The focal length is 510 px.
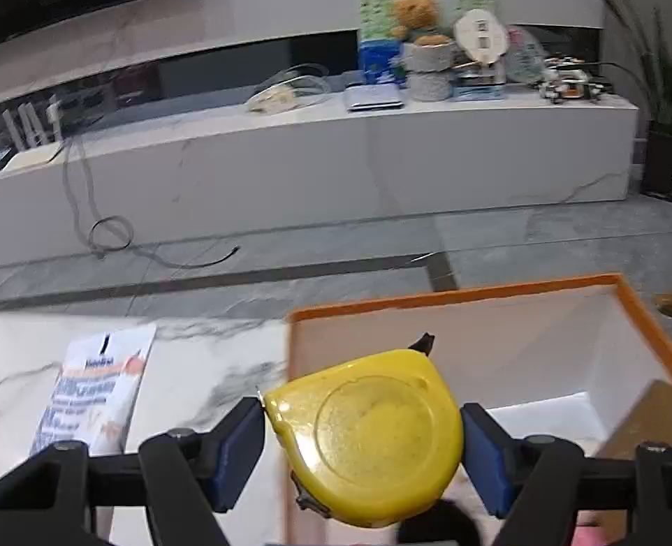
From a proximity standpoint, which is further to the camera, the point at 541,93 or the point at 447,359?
the point at 541,93

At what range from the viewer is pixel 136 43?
135.0 centimetres

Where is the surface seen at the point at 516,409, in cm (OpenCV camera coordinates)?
(13.0, 9.9, 35.5)

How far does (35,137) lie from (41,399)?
1.30 meters

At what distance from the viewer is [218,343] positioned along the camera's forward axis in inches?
18.12

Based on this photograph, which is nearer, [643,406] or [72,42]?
[643,406]

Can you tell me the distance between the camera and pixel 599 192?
4.522 feet

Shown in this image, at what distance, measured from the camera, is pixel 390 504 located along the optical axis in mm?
106

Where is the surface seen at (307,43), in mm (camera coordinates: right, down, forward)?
(-88, -667, 1422)

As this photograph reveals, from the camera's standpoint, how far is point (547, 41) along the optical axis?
1369 mm

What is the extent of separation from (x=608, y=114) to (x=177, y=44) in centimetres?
122.7

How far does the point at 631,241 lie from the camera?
3.985 ft

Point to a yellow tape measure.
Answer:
(369, 436)

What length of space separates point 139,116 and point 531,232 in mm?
1188

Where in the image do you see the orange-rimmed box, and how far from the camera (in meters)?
[512,300], 0.304 meters

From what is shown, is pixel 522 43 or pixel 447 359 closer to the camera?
pixel 447 359

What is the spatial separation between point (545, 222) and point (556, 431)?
1103 millimetres

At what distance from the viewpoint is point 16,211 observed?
1351mm

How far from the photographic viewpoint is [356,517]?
0.351 ft
